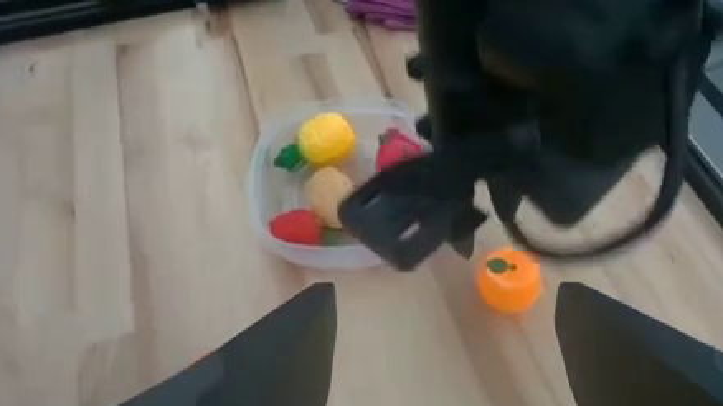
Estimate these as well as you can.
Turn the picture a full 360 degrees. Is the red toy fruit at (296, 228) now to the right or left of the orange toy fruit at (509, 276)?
left
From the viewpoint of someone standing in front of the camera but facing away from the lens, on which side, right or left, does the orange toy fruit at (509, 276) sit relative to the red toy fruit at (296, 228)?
right
